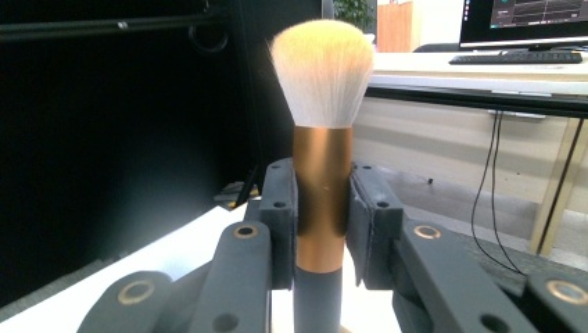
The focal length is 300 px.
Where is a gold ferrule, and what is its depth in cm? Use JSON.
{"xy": [321, 156], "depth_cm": 7.9}
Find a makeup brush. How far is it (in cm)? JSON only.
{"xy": [321, 50], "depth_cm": 7.4}
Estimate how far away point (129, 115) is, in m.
1.140
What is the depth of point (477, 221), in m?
1.420
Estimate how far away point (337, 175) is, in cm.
8.1
